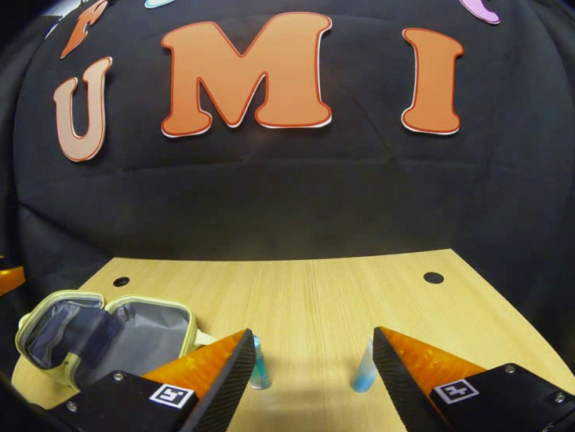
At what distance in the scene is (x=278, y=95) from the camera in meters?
0.456

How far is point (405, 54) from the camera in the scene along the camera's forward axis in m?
0.396

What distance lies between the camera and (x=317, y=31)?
15.03 inches

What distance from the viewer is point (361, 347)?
0.376 metres

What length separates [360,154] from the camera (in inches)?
20.45

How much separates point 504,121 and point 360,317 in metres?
0.677

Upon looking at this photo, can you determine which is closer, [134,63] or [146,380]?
[146,380]

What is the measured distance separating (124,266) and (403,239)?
2.811 feet

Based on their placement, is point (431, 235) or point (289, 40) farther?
point (431, 235)

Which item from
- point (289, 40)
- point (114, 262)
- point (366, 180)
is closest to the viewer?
point (289, 40)

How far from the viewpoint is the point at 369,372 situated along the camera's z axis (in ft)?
0.847

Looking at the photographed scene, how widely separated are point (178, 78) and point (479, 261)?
1.029 meters

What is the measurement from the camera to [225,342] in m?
0.128

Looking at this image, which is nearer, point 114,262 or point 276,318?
point 276,318

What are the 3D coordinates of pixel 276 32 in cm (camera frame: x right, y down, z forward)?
(-3.2, -42.1, 38.4)

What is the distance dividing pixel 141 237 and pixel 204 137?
0.379 meters

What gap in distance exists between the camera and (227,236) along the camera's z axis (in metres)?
0.643

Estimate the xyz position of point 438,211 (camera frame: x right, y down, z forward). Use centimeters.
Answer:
(39.9, -1.5, 58.4)

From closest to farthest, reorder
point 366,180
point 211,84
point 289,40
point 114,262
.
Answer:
point 289,40
point 211,84
point 366,180
point 114,262

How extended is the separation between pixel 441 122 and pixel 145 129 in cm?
68.1

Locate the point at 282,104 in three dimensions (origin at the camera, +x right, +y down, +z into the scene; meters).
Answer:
(-0.013, -0.254, 0.467)

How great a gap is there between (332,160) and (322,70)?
22.4 cm

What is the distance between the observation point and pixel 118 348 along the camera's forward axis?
337 millimetres
